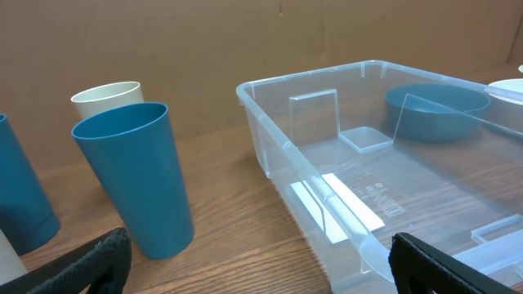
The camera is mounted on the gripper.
Does the end effector need a leftward or rightward shift to align with the dark blue tall cup located at (x=124, y=138)? Left, judging by the image.
How far is the blue bowl located at (x=438, y=118) from where the picture was taken? No need to be exact. Depth: 36 cm.
Is the container located at (x=371, y=184) less than 83 cm from the gripper's fingertips? True or false? true
Which way is the blue bowl located at (x=438, y=118), left or right of the gripper jaws? That's right.
